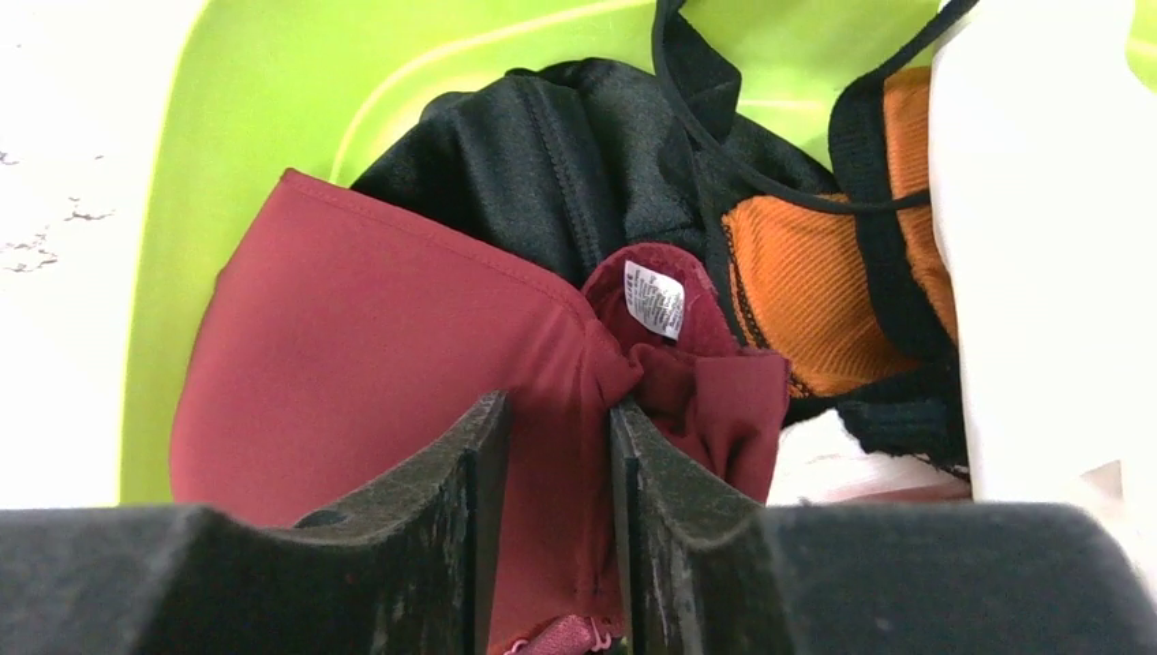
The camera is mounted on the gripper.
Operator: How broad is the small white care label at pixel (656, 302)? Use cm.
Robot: 1.6 cm or so.
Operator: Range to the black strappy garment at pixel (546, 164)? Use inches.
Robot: Roughly 6.5 in.
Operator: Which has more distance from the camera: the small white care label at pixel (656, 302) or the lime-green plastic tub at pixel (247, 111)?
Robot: the lime-green plastic tub
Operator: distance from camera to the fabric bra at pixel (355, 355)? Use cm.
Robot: The fabric bra at pixel (355, 355) sits about 15.5 cm away.
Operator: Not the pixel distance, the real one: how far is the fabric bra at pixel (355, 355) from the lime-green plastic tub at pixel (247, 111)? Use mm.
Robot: Somewhere around 86 mm.
